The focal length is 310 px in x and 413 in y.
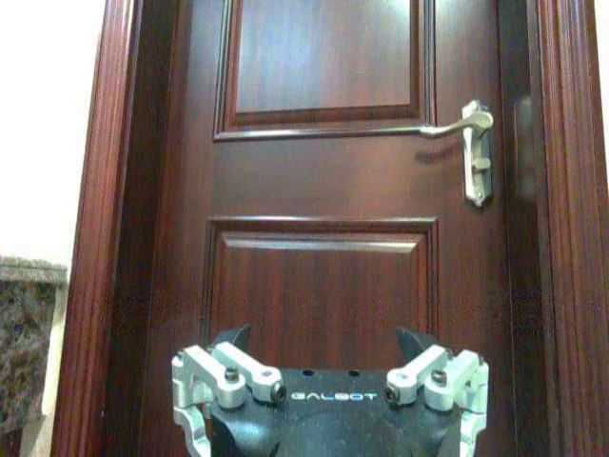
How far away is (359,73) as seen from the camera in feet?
2.042

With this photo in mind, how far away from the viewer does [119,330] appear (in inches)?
21.62

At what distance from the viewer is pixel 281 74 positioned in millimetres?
651

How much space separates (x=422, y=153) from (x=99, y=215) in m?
0.589

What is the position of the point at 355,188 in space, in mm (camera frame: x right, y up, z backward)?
(87, 62, -592)

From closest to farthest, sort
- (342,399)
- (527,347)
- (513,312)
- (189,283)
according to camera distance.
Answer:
(342,399) < (527,347) < (513,312) < (189,283)

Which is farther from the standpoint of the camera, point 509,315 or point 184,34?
point 184,34

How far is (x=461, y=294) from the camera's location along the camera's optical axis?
53.6 centimetres

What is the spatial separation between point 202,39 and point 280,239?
39.1 cm

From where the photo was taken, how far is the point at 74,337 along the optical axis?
51.8 cm

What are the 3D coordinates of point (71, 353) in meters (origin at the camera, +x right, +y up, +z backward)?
(-0.400, -0.154, -0.515)

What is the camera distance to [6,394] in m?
0.469

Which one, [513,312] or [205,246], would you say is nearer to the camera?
[513,312]

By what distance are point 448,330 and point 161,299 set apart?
1.806ft

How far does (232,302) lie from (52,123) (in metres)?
0.448

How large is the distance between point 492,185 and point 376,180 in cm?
20.1

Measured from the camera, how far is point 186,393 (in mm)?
157

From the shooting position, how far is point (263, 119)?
2.112 feet

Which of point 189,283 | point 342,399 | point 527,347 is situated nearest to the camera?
point 342,399

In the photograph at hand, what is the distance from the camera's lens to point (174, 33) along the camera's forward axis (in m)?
0.696

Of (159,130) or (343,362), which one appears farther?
(159,130)

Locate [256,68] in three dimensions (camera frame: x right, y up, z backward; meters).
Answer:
(-0.115, 0.262, -0.662)

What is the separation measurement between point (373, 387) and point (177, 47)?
74.5cm
